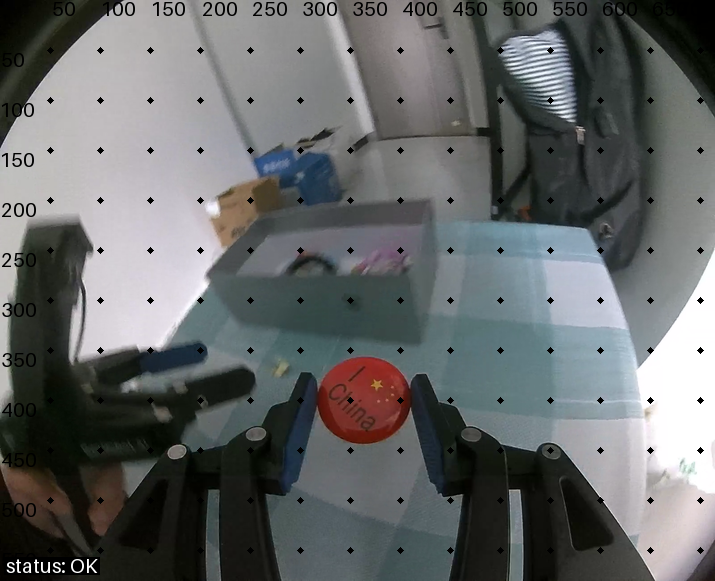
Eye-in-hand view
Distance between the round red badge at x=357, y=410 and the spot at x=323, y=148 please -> about 55.8 inches
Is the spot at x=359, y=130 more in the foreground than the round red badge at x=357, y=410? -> no
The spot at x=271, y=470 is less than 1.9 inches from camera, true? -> no
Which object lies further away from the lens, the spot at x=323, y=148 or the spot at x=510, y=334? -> the spot at x=323, y=148
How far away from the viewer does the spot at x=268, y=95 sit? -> about 42.7 inches
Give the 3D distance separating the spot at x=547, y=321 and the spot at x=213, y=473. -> about 8.2 inches
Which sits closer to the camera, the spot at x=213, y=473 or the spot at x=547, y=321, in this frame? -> the spot at x=213, y=473
